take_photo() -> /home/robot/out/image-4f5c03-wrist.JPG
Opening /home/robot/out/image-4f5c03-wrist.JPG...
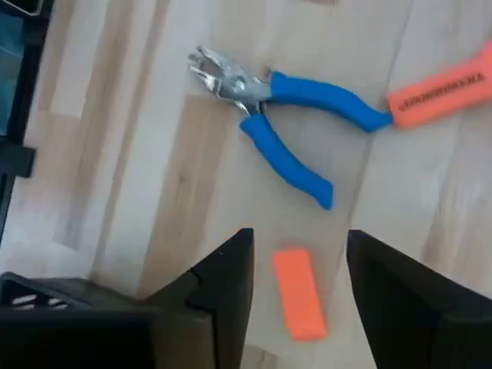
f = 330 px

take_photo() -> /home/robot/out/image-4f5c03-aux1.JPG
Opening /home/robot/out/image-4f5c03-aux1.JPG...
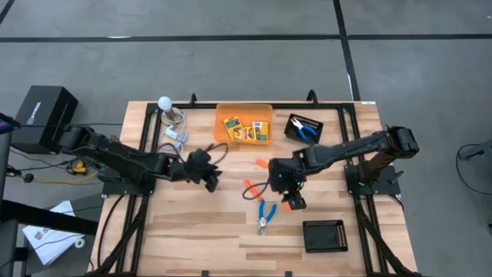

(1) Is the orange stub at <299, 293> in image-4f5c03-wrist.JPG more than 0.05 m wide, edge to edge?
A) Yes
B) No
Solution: B
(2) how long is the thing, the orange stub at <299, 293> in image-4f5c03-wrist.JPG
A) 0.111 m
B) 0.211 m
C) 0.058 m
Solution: C
